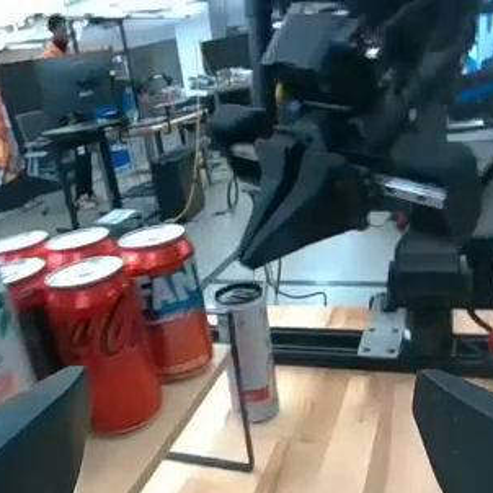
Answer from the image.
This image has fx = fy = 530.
the red Coca-Cola can at (90,293) physical width: 6cm
the red Coca-Cola can at (90,293) tip-to-tip length: 13cm
lens-to-red canned beverage at (155,245) distance: 41cm
